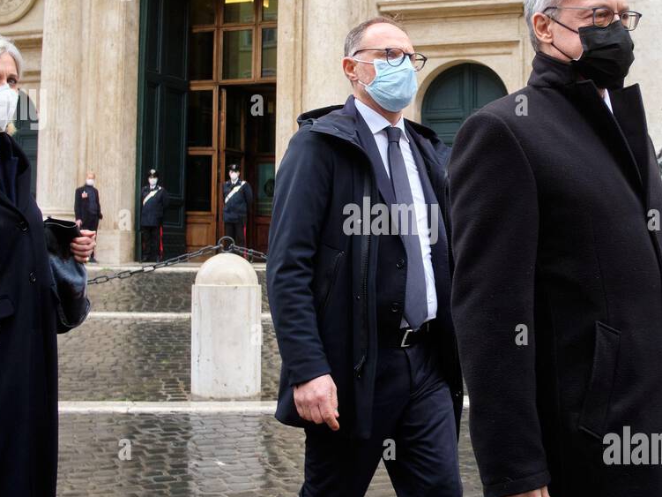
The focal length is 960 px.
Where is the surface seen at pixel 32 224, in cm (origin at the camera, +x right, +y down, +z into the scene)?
(-95, -8, 314)

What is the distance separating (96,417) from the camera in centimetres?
691

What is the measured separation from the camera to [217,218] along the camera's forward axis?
23.4 m

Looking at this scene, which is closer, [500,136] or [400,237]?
[500,136]

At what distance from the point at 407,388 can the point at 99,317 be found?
32.1 ft

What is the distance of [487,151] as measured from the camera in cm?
223

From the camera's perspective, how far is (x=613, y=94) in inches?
98.3

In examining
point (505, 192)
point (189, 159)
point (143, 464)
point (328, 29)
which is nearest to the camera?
point (505, 192)

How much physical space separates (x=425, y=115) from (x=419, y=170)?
16.8 m

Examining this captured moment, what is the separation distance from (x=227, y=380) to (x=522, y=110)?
18.6 ft

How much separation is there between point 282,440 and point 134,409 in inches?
56.0

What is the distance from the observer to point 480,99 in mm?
19518

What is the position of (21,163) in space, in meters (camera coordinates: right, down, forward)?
(-1.03, -0.28, 3.29)

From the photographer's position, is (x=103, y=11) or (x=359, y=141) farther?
(x=103, y=11)

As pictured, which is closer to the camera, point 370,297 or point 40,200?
point 370,297

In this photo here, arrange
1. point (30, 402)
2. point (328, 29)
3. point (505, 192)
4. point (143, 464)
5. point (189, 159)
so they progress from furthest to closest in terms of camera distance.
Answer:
point (189, 159), point (328, 29), point (143, 464), point (30, 402), point (505, 192)

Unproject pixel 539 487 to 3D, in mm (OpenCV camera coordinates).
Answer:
(455, 522, 2070)

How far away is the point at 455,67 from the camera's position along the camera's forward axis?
19.8 metres

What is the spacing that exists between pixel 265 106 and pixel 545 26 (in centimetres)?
2262

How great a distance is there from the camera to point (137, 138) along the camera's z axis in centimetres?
2177

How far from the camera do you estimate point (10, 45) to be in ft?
10.7

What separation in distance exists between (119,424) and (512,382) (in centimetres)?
505

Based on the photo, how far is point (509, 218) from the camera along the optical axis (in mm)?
2170
